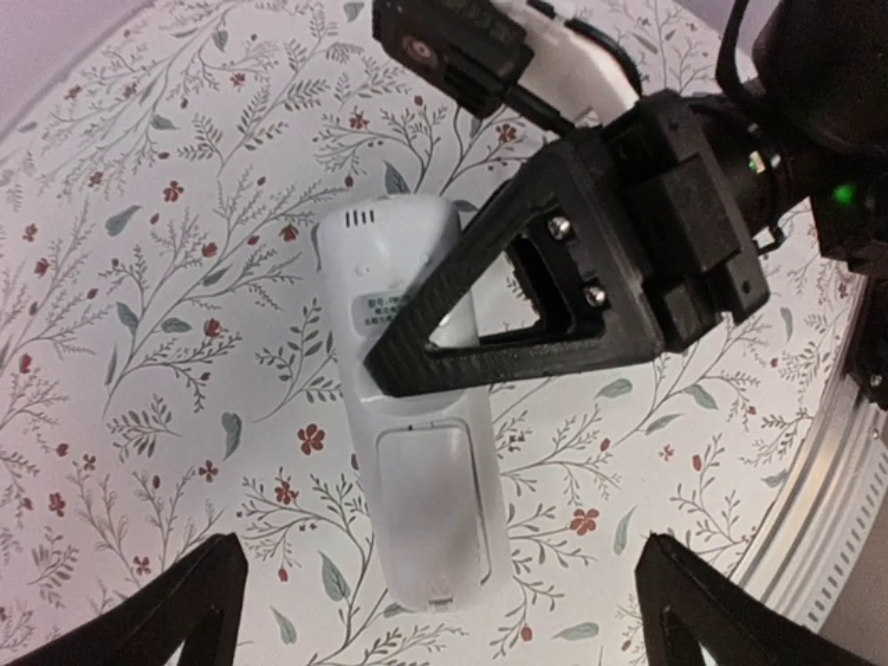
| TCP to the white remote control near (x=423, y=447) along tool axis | 4.8 centimeters |
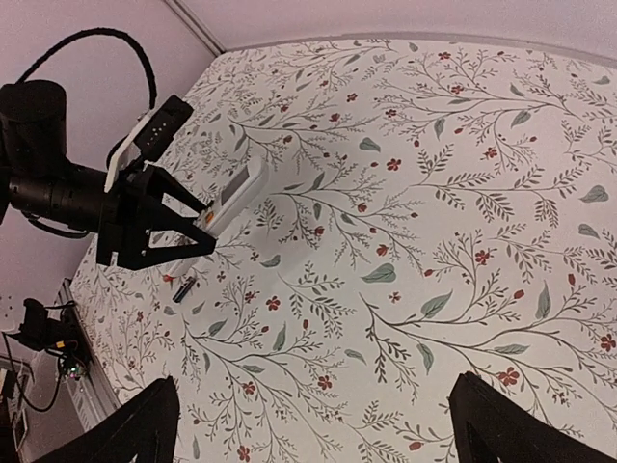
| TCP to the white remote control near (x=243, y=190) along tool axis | 20.0 centimeters |
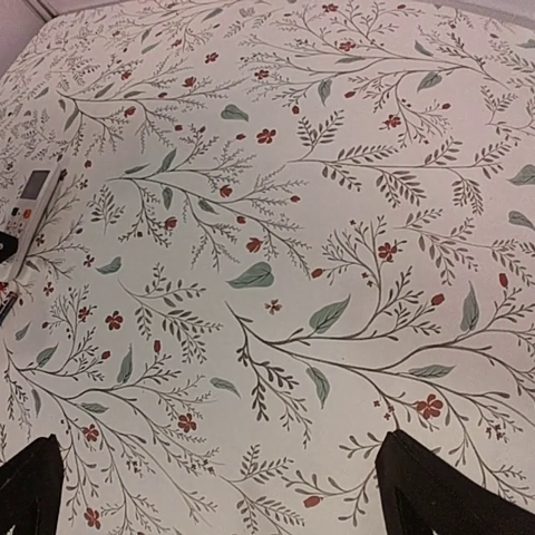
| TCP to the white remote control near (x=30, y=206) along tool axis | 33.6 centimeters |
